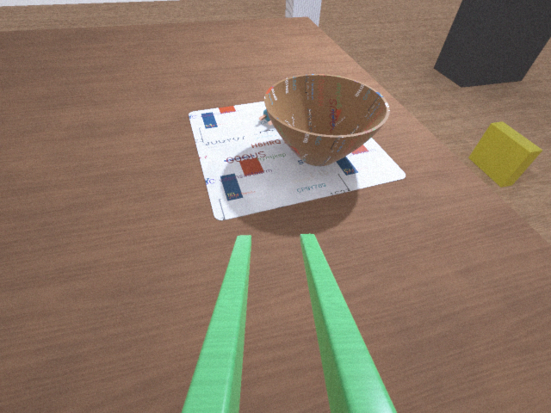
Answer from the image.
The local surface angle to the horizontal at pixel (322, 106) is 58 degrees.
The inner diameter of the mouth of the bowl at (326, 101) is 16.7 cm.
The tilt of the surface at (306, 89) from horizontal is 66 degrees.
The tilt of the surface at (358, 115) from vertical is 30 degrees.
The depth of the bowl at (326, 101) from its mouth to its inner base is 9.0 cm.
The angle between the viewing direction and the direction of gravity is 42 degrees.
